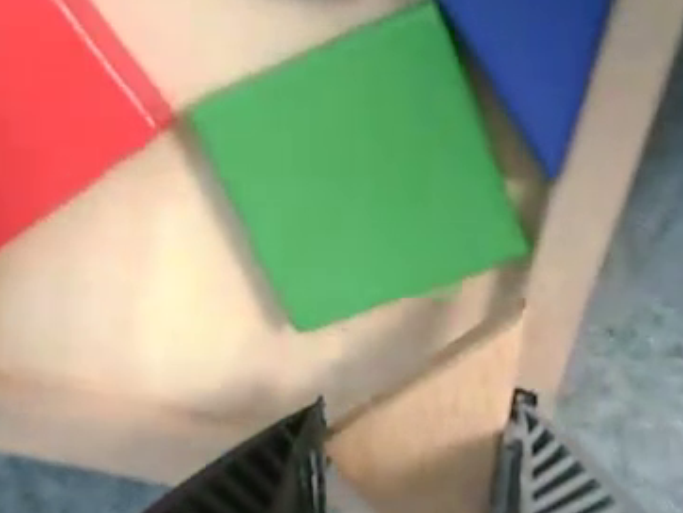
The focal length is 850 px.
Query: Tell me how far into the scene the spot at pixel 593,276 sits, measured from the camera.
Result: approx. 12.0 cm
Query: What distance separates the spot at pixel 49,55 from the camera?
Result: approx. 11.4 cm
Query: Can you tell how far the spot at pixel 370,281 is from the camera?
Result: approx. 12.2 cm
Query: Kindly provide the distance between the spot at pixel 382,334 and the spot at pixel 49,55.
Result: approx. 6.2 cm
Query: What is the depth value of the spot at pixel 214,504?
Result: approx. 10.1 cm
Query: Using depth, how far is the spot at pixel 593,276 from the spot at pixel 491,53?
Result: approx. 3.5 cm
